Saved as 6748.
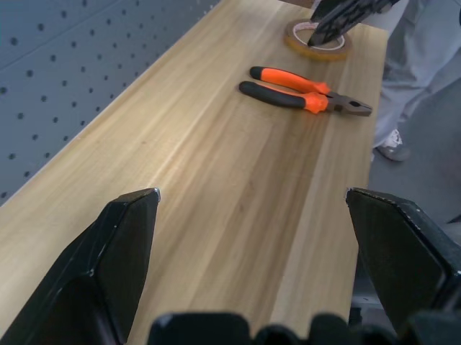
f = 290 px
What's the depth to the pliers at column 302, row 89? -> 35.3 centimetres
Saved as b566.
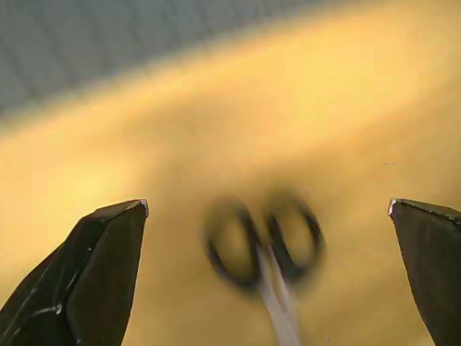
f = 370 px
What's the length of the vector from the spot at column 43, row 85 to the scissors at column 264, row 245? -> 16.9 centimetres
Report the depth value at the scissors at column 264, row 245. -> 20.6 centimetres
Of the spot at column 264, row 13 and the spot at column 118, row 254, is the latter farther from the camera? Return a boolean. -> false
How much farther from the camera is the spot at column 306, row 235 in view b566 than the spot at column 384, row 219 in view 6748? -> 12.8 centimetres
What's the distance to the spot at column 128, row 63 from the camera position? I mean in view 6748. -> 32.5 centimetres
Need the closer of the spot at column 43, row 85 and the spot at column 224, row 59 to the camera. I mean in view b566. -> the spot at column 43, row 85
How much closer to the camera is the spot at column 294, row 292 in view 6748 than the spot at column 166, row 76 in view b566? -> 5.1 centimetres
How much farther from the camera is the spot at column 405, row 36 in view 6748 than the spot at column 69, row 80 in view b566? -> 61.3 centimetres
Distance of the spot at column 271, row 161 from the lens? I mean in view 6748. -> 29.0 centimetres
